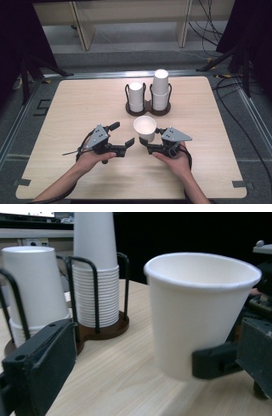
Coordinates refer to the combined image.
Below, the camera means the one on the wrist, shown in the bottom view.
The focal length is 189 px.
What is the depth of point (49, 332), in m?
0.079
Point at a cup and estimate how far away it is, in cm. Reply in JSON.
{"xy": [198, 312], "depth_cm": 12.4}
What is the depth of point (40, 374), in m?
0.065
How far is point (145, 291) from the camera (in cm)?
52.3
